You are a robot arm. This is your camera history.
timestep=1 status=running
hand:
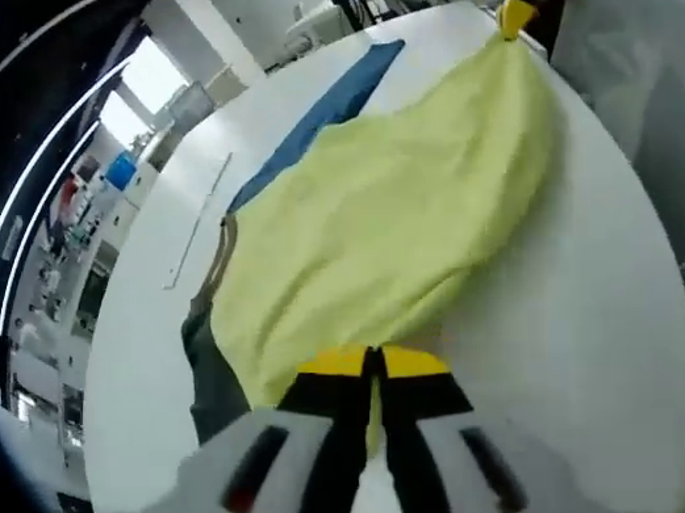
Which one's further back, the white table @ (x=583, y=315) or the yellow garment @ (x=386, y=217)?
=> yellow garment
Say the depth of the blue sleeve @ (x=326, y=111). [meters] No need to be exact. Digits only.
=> 0.37
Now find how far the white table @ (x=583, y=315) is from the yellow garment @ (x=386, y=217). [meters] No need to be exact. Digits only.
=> 0.16
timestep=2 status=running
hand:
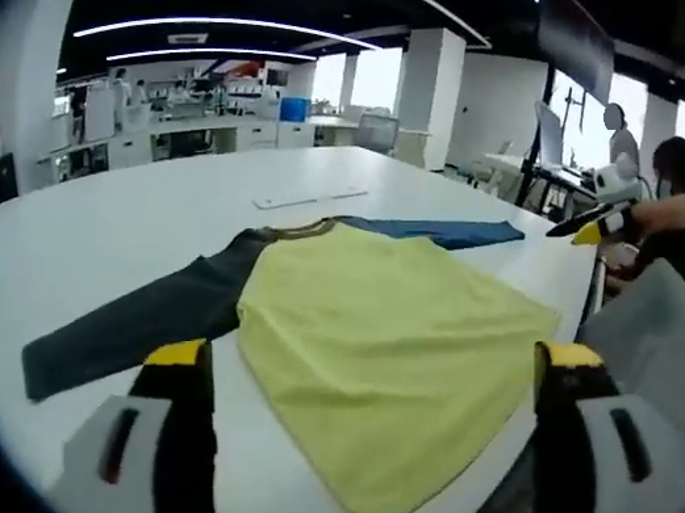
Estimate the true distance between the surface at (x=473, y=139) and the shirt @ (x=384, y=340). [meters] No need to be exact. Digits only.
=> 5.37
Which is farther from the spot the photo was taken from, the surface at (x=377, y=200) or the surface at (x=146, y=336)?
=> surface at (x=377, y=200)
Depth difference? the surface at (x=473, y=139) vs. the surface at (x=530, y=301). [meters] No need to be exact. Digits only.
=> 4.15
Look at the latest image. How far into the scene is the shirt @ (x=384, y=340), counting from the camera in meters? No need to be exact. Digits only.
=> 0.28
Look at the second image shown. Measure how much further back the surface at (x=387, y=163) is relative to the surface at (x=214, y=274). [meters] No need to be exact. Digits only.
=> 0.74
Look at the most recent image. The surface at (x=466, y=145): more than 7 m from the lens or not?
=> no
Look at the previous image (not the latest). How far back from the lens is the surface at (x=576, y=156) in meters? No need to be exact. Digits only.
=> 0.16
